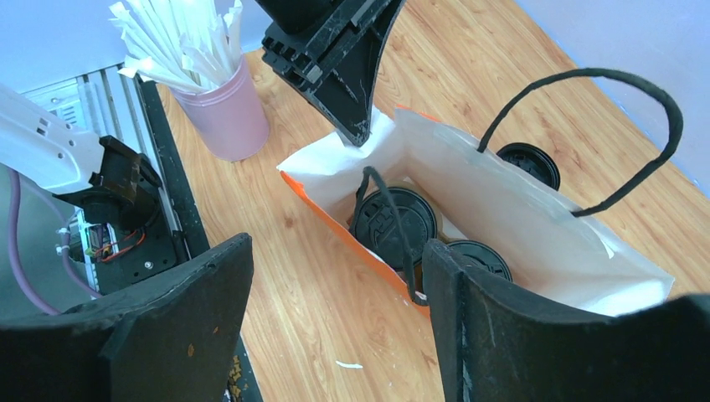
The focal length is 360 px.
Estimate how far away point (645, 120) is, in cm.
58.4
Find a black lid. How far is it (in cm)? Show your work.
Location: (521, 154)
Edge pixels: (506, 145), (560, 176)
Size in pixels = √((560 - 506)² + (176 - 145)²) = 62 px
True size ≈ 8.1 cm
Depth = focal length × true size / size in pixels = 360 × 8.1 / 62 = 47.0 cm
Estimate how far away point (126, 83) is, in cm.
63.4
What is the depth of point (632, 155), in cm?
57.5
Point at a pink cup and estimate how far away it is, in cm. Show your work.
Location: (223, 110)
Edge pixels: (197, 128), (259, 101)
Size in pixels = √((259 - 197)² + (128 - 101)²) = 68 px
True size ≈ 9.5 cm
Depth = focal length × true size / size in pixels = 360 × 9.5 / 68 = 50.3 cm
